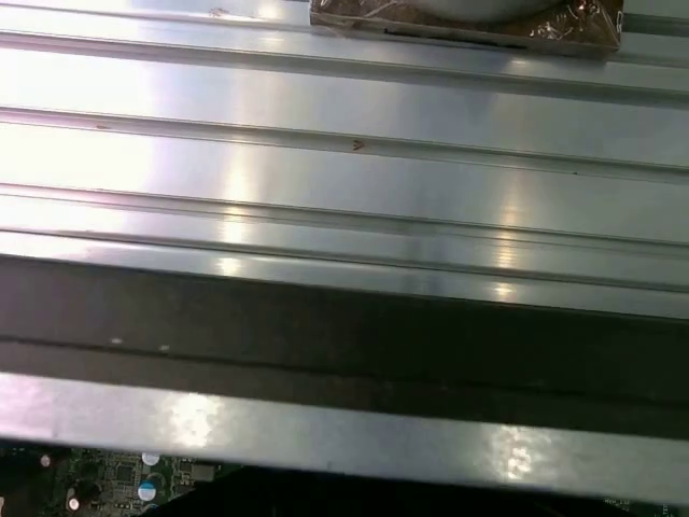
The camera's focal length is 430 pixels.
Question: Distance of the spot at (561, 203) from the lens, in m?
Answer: Roughly 0.224 m.

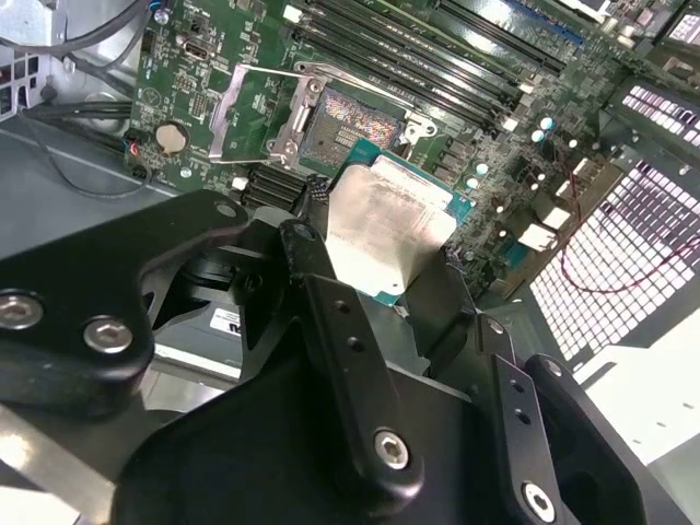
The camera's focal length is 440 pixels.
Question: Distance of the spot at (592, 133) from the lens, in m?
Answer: Roughly 0.292 m.

